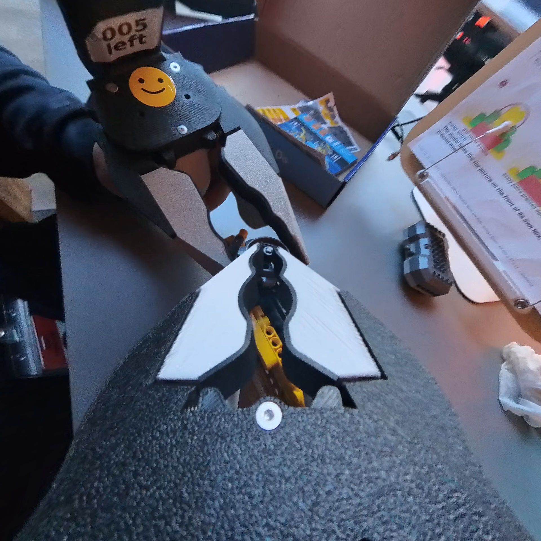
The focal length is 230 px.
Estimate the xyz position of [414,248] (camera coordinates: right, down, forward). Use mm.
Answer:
(198, -30, 312)

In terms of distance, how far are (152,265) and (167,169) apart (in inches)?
5.28

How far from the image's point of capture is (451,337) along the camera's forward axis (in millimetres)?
304

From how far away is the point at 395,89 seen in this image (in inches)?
15.07

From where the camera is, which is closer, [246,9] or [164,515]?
[164,515]

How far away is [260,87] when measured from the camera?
0.432 m

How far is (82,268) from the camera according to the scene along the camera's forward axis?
0.734ft

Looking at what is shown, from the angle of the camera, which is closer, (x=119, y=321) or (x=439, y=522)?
(x=439, y=522)

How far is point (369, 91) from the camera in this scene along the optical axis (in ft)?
1.306

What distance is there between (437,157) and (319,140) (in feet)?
0.586

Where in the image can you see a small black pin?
(267,265)

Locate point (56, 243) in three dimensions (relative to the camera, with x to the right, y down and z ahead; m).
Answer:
(-0.272, -0.034, 0.289)

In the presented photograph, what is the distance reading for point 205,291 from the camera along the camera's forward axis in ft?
0.312

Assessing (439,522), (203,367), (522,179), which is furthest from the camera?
(522,179)

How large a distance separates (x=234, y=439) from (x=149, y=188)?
0.137 metres

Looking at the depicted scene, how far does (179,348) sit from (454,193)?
0.372 meters

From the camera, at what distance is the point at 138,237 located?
252mm

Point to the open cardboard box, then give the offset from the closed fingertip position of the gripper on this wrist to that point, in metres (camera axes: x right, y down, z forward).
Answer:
(330, 67), offset (0.109, -0.350, 0.254)

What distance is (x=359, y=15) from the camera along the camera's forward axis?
14.51 inches
